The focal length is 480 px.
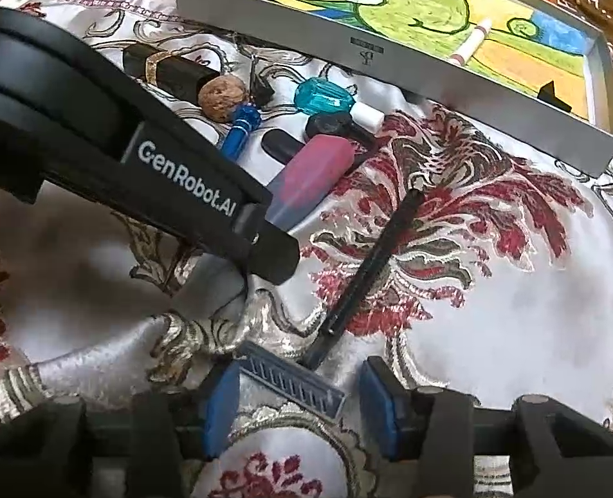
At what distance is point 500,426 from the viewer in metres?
0.087

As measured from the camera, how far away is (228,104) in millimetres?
287

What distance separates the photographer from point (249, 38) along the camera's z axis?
38.0 cm

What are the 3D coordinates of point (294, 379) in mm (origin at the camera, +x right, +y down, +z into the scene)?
(-4, 40, 146)

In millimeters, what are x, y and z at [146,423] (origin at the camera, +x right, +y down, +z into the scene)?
(-30, 32, 82)

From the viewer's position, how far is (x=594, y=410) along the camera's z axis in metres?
0.170

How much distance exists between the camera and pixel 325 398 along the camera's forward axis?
0.466 feet

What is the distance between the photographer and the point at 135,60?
31.3cm

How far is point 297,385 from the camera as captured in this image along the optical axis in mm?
145

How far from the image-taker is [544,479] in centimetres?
5.8

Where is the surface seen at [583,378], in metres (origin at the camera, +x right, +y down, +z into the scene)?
(0.123, 0.056, 0.182)

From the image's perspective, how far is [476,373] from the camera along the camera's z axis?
174 mm
